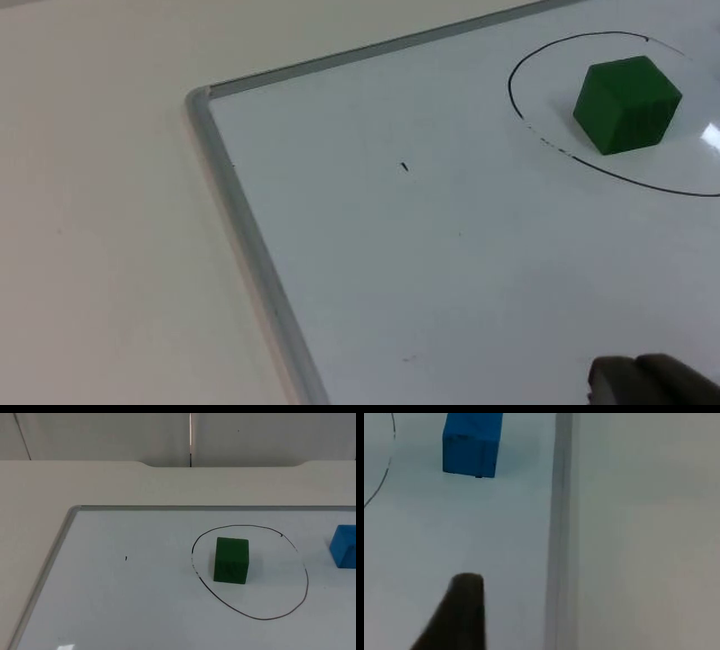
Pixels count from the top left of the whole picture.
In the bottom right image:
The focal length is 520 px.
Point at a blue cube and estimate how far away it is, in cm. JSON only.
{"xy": [473, 437], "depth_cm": 45.1}
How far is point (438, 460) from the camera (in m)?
0.501
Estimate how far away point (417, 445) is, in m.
0.513
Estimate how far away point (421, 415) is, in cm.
54.2
